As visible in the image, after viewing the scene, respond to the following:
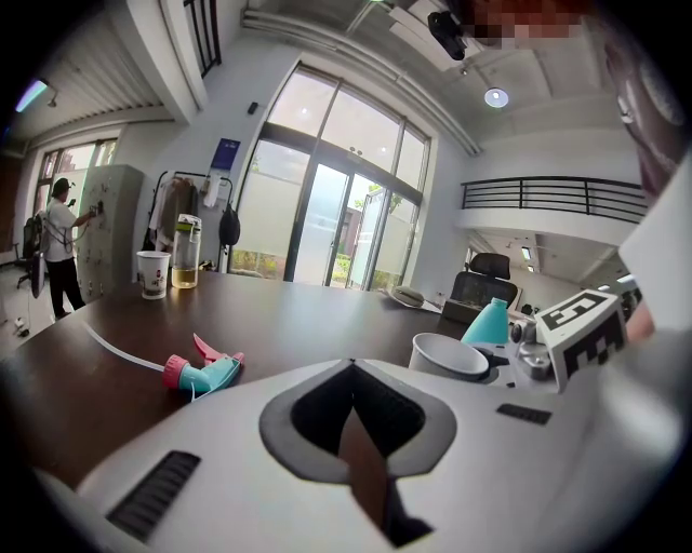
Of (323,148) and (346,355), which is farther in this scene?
(323,148)

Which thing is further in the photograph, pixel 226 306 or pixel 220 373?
pixel 226 306

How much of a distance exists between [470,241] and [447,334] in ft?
16.605

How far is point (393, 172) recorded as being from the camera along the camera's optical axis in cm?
288.7

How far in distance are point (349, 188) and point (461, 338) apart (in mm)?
2868

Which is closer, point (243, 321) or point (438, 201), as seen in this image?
point (243, 321)

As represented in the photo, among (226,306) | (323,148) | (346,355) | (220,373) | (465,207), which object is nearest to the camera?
(220,373)

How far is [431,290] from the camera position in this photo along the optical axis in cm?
374.6

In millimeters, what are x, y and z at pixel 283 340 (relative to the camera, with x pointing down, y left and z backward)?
(101, 102, -240)

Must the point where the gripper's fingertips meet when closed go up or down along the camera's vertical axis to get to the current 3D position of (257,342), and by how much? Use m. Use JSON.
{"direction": "down", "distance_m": 0.044}

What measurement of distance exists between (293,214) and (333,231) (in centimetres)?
73.0

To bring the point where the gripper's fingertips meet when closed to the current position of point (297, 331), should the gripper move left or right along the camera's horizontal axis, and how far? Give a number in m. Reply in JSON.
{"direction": "left", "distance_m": 0.099}

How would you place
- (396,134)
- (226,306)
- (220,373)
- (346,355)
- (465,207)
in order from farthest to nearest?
1. (465,207)
2. (396,134)
3. (226,306)
4. (346,355)
5. (220,373)

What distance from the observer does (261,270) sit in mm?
2447

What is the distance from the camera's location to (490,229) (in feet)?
9.861

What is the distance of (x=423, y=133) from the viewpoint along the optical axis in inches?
116.35

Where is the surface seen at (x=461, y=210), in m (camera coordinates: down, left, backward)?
(-1.691, -2.814, -3.431)

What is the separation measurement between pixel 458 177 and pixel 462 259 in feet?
7.295

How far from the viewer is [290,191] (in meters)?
2.309

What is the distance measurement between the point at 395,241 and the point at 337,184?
1628 millimetres

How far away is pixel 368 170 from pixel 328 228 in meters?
1.333

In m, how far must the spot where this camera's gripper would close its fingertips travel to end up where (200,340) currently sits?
0.183

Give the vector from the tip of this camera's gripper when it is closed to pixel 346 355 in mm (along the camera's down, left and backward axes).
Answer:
(70, 11, -132)

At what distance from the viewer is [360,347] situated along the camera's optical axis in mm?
275

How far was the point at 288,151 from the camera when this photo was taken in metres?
2.129

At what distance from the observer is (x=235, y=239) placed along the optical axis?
5.449ft

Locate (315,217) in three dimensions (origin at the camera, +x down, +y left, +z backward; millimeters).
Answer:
(-992, 544, -2571)
